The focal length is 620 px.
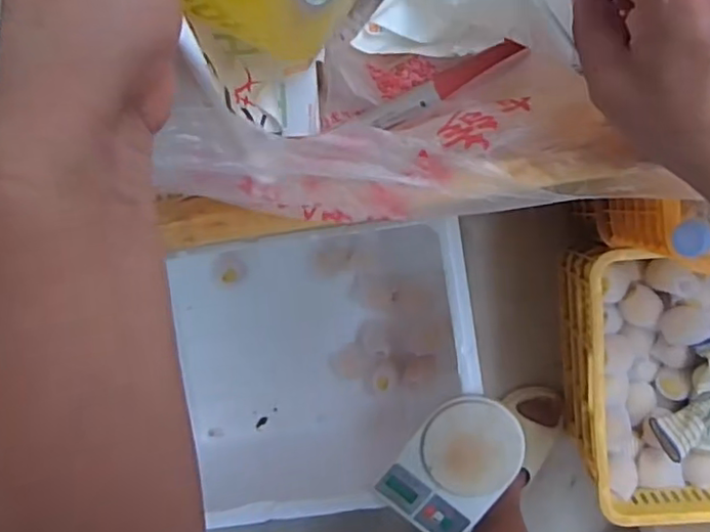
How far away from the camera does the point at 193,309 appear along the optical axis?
123.1 cm

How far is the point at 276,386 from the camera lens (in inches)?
50.85

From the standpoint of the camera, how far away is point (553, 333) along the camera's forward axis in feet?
3.977

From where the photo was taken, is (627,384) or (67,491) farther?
(627,384)

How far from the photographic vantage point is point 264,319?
126.6 centimetres

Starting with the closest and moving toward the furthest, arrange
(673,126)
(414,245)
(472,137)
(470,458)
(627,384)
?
(673,126) < (472,137) < (470,458) < (627,384) < (414,245)

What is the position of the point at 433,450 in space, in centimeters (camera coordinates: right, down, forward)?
(11.7, 26.9, 90.5)

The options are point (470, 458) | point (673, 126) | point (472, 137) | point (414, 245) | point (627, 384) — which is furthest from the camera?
point (414, 245)

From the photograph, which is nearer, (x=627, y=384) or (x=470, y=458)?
(x=470, y=458)

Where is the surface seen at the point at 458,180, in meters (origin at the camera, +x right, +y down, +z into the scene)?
(0.050, -0.041, 0.294)

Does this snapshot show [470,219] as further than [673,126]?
Yes

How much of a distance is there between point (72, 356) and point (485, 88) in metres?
0.231

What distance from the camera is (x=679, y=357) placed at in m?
0.944

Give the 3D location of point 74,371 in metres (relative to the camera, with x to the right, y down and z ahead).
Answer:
(-0.098, 0.038, 0.240)

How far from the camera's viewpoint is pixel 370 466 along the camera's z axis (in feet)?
4.166

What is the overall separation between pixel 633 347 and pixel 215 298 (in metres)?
0.766

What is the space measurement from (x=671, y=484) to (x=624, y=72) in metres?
0.925

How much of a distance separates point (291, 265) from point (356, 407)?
0.314 meters

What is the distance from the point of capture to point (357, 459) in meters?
1.283

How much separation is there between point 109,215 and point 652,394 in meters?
0.976

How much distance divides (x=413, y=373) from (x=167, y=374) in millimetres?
941

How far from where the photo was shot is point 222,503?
1310 millimetres

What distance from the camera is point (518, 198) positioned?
11.58 inches
